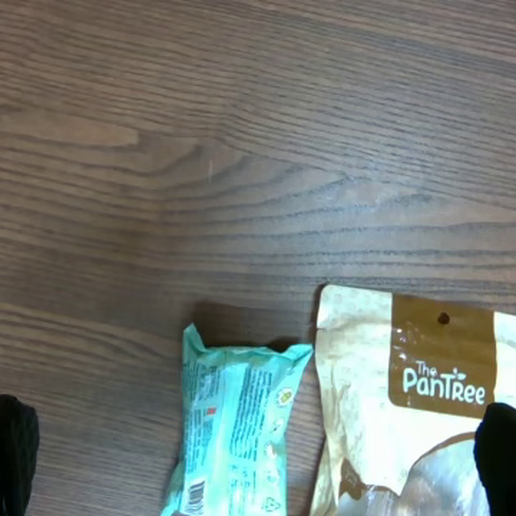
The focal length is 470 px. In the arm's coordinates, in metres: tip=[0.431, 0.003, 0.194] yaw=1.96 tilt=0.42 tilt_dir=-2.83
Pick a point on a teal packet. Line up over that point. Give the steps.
Teal packet: pixel (240, 380)
Where the gripper would land: (240, 300)
Offset right in the image ≈ 0.000 m
Offset up in the image ≈ -0.042 m
Image right, in the arm's axes = (cos(yaw), sin(yaw)) = (cos(1.96), sin(1.96)) = (-0.379, 0.925)
Image up, in the arm's axes = (-sin(yaw), cos(yaw)) = (-0.925, -0.379)
Move = offset right × image right + offset up × image up = 0.000 × (-0.379, 0.925) + (-0.042) × (-0.925, -0.379) = (0.039, 0.016) m
Goal = tip + move = (0.431, 0.003) + (0.039, 0.016) = (0.470, 0.019) m
Length of the move = √(0.039² + 0.016²) = 0.042 m
Already lined up (within 0.02 m)? 0.042 ≥ 0.02, so no
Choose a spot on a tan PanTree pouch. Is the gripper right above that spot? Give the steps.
Tan PanTree pouch: pixel (420, 359)
Where the gripper would land: (240, 300)
Offset right in the image ≈ 0.106 m
Offset up in the image ≈ -0.031 m
Image right, in the arm's axes = (cos(yaw), sin(yaw)) = (cos(1.96), sin(1.96)) = (-0.379, 0.925)
Image up, in the arm's axes = (-sin(yaw), cos(yaw)) = (-0.925, -0.379)
Move = offset right × image right + offset up × image up = 0.106 × (-0.379, 0.925) + (-0.031) × (-0.925, -0.379) = (-0.011, 0.110) m
Goal = tip + move = (0.431, 0.003) + (-0.011, 0.110) = (0.420, 0.113) m
Length of the move = √((-0.011)² + 0.110²) = 0.111 m
Lined up (within 0.02 m)? 0.111 ≥ 0.02, so no
